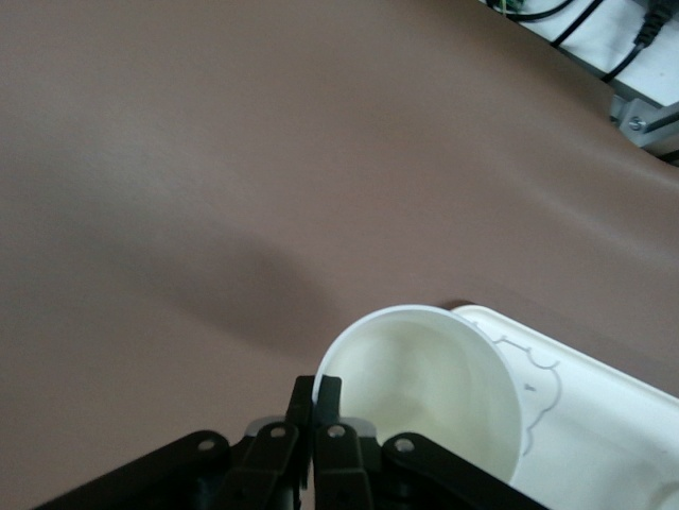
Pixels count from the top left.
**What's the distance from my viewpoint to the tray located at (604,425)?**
about 33.2cm

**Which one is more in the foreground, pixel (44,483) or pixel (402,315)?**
pixel (402,315)

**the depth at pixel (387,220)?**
about 33.2cm

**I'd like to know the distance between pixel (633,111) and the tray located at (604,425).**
about 25.9cm

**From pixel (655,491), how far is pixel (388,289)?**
about 27.1cm

